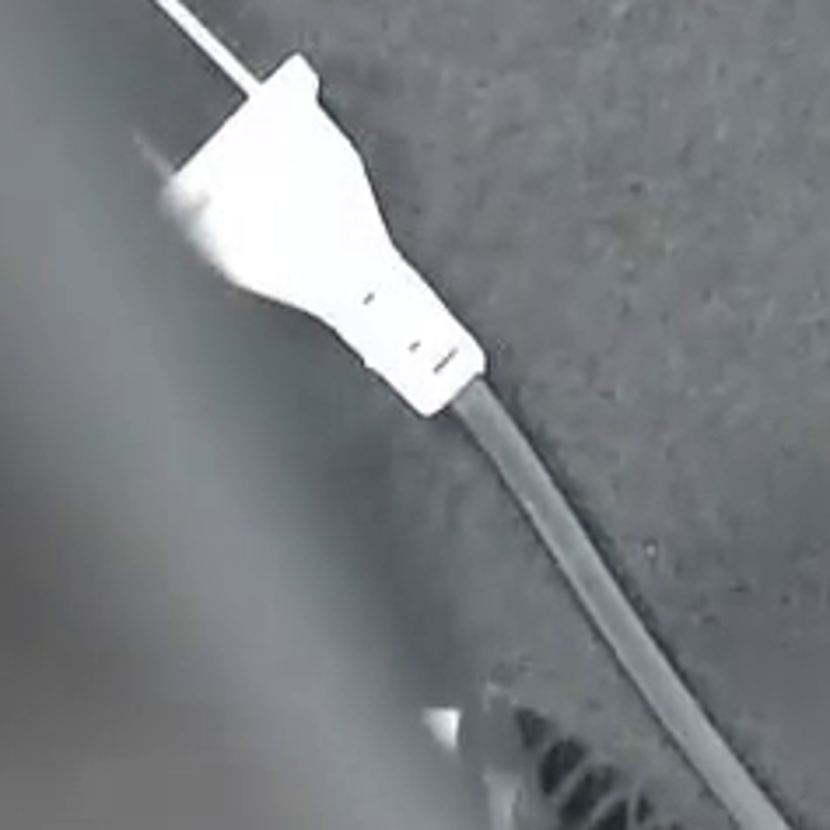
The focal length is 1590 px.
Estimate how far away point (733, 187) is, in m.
0.178
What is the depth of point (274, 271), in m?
0.177
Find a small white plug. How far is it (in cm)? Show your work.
Position in the image: (274, 201)
Opposite edges: (205, 253), (358, 161)
Span in pixels = √((358 - 205)² + (253 - 161)²) = 179 px
Physical span ≈ 2.0 cm
Depth = focal length × physical span / span in pixels = 1590 × 2.0 / 179 = 17.8 cm
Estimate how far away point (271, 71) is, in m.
0.174
